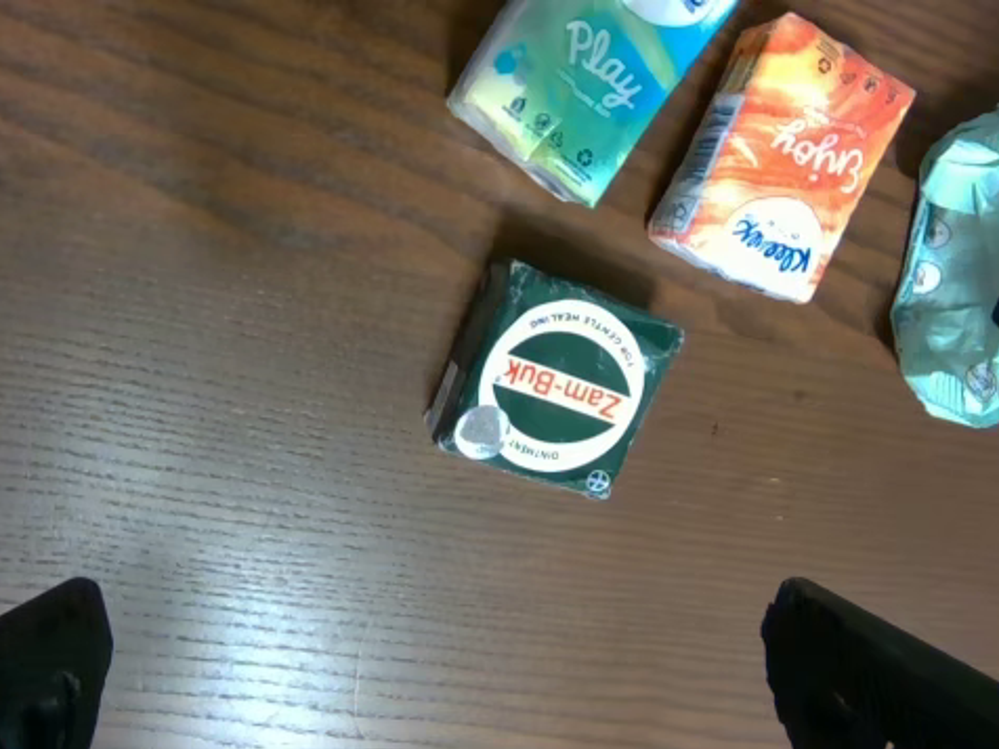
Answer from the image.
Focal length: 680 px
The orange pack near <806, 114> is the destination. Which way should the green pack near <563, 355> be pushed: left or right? right
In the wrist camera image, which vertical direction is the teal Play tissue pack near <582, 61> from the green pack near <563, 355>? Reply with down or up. up
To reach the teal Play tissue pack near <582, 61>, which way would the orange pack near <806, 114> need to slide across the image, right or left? left
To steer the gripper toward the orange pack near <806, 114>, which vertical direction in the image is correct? up
